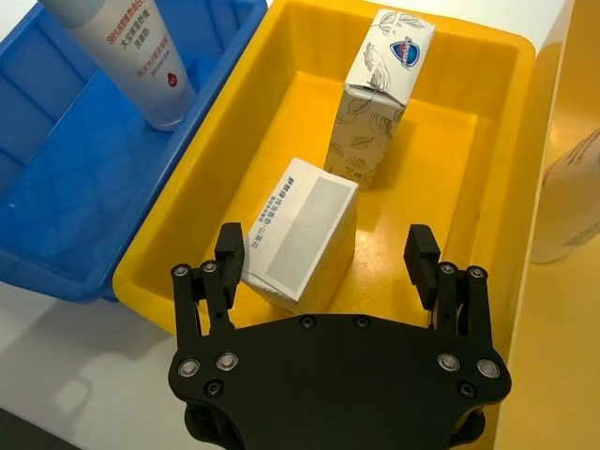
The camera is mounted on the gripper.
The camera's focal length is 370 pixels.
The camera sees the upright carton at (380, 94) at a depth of 0.18 metres.
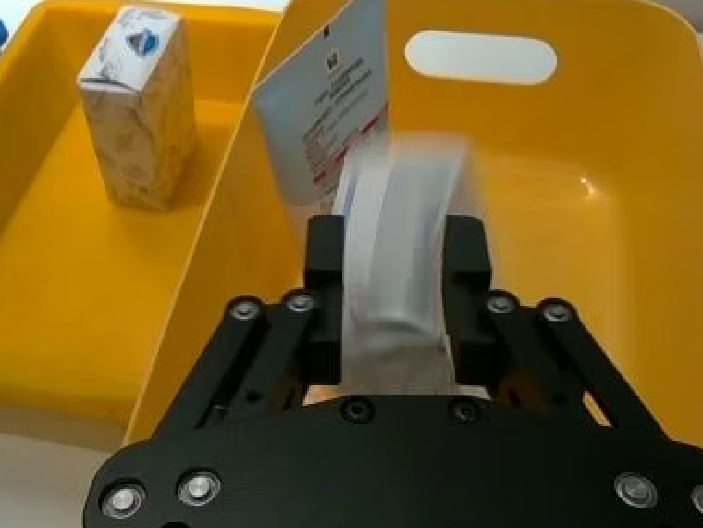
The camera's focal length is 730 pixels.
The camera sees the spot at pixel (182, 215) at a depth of 0.44 metres.
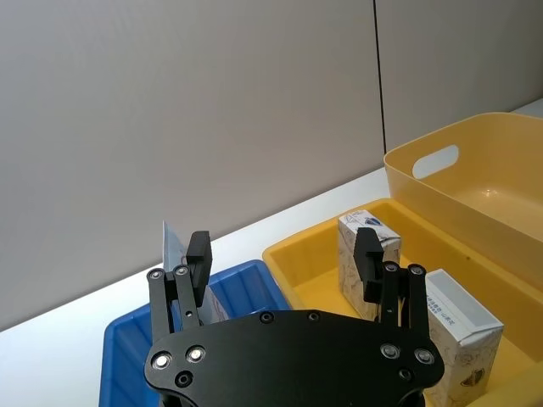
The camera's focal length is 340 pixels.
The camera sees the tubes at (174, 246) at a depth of 0.24 metres.
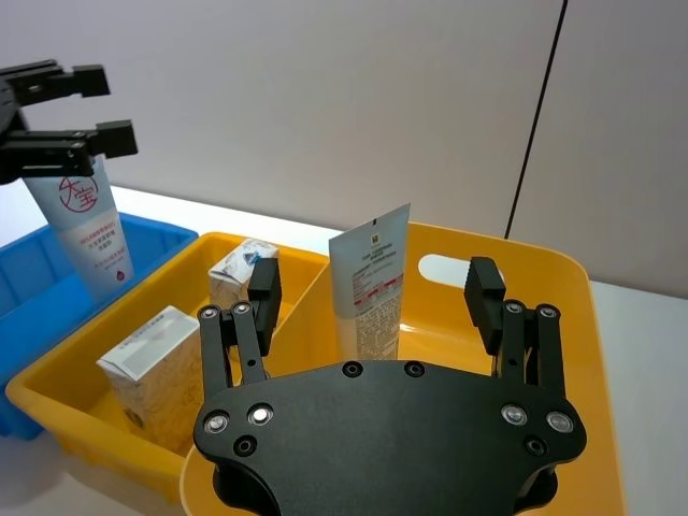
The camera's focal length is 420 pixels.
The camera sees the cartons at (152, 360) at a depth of 0.28 metres.
